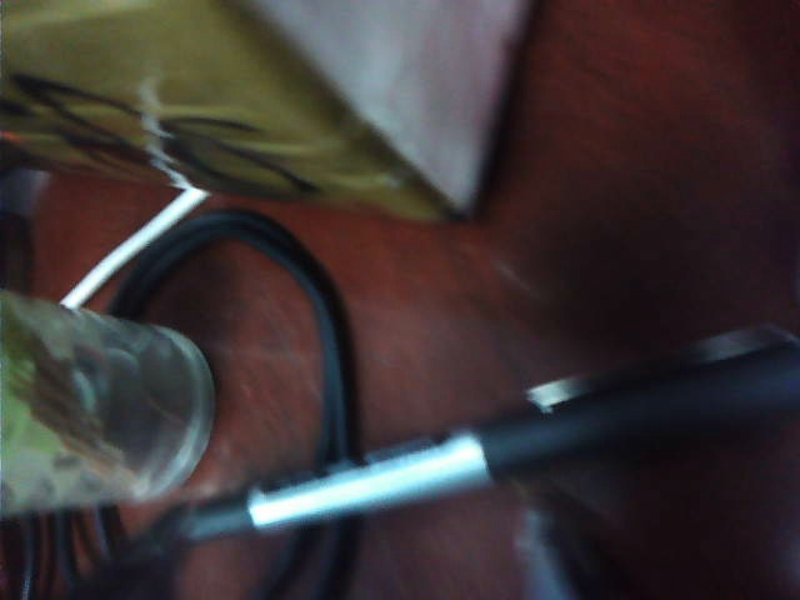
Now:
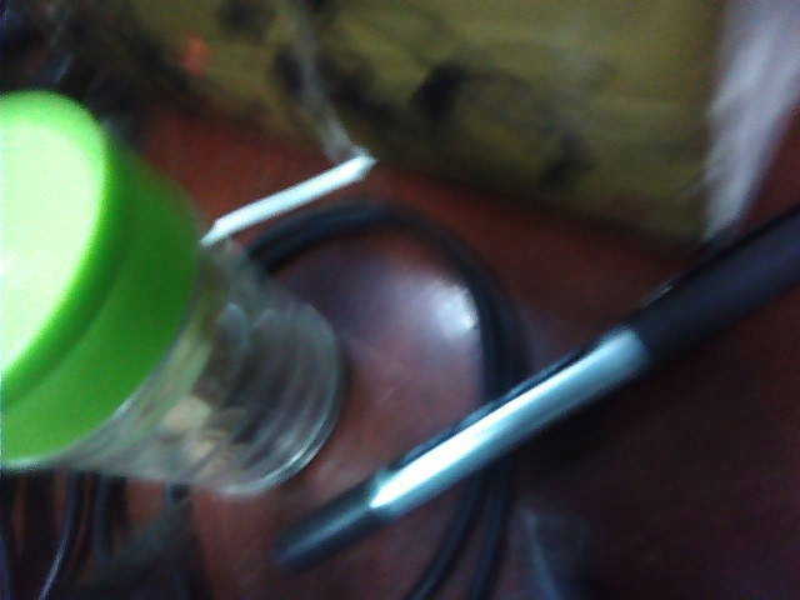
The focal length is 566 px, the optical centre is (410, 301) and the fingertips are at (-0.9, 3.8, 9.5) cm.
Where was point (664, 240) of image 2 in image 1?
[424, 221]
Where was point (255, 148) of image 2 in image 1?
[118, 189]
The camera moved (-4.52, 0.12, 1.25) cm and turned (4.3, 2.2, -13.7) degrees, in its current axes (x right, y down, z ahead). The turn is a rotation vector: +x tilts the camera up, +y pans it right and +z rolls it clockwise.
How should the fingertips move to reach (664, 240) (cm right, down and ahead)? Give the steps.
In image 1: (424, 221)
Lens distortion: small
Without the rotation = (424, 221) rotated by (-4.3, -2.2, 13.7) degrees = (416, 267)
Shift in x = 416 - 664 = -248 px
Pixels from centre = 416 - 410 = 6 px
Depth = (focal length * move right - pixels from centre * move ahead) / shift = (566 * (-4.52) - 6 * 1.25) / (-248) = (-2558.32 - 7.5) / (-248) = -2565.82 / (-248) = 10.3 cm
Right of the camera = (x - centre x) * depth / focal length = (664 - 410) * 10.3 / 566 = 4.6 cm
Down from the camera = (y - centre y) * depth / focal length = (240 - 301) * 10.3 / 566 = -1.1 cm
Offset = (right, down, depth) - fingertips = (4.6, -1.1, 10.3) - (-0.9, 3.8, 9.5) = (5.5, -4.9, 0.8) cm
Is that point where the fingertips would close? no
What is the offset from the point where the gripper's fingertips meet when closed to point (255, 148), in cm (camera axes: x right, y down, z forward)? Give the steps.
In image 1: (118, 189)
Lens distortion: small
Without the rotation = (118, 189) rotated by (-4.3, -2.2, 13.7) degrees = (125, 162)
Shift in x = 125 - 255 = -130 px
Pixels from centre = 125 - 410 = -285 px
Depth = (focal length * move right - pixels from centre * move ahead) / shift = (566 * (-4.52) - (-285) * 1.25) / (-130) = (-2558.32 - (-356.25)) / (-130) = -2202.07 / (-130) = 16.9 cm
Right of the camera = (x - centre x) * depth / focal length = (255 - 410) * 16.9 / 566 = -4.6 cm
Down from the camera = (y - centre y) * depth / focal length = (148 - 301) * 16.9 / 566 = -4.6 cm
Offset = (right, down, depth) - fingertips = (-4.6, -4.6, 16.9) - (-0.9, 3.8, 9.5) = (-3.7, -8.4, 7.4) cm
Is that point where the fingertips would close? no
